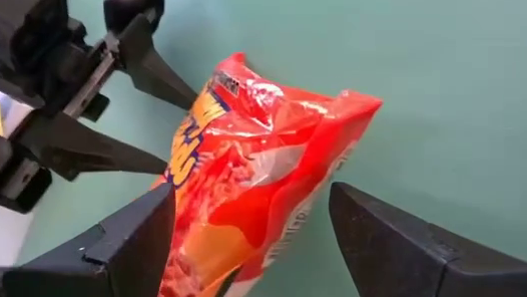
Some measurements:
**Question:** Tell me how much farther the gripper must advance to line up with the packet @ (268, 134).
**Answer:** The axial distance from the jaws to the packet @ (268, 134) is 2.1 cm.

